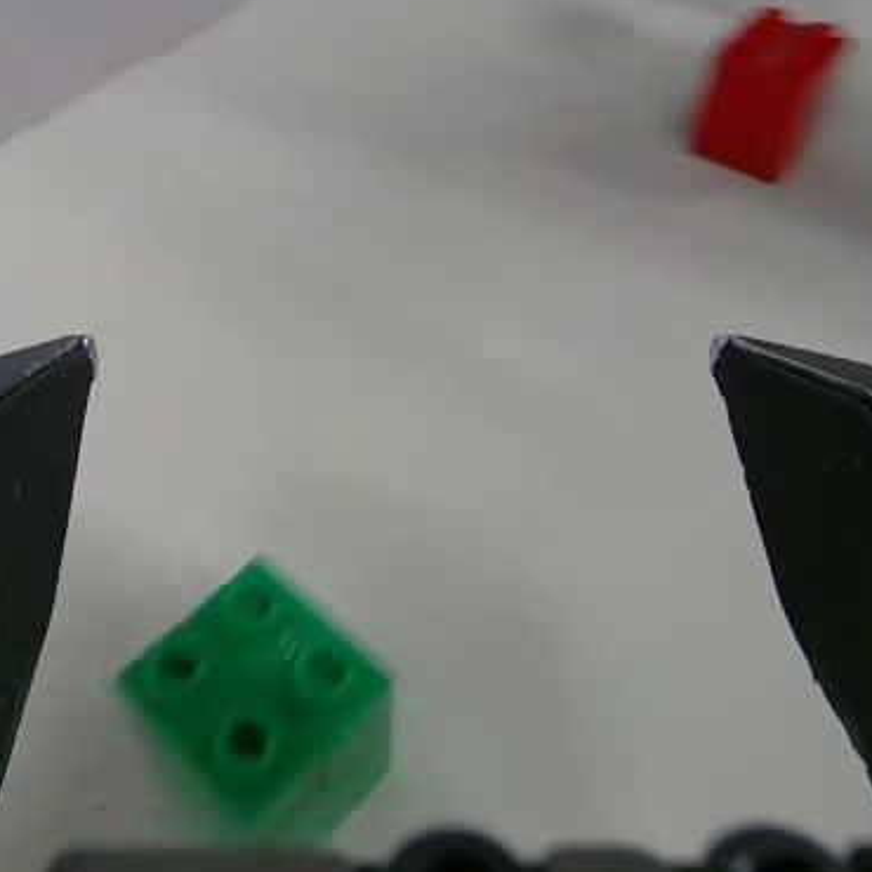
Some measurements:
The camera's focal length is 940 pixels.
the green cube seen at (260, 703) width estimate (cm) = 3
the green cube seen at (260, 703) camera distance (cm) = 13
3D dist the green cube seen at (260, 703) to the red cube seen at (764, 95) (cm) = 22
camera-to-red cube seen at (764, 95) distance (cm) = 27
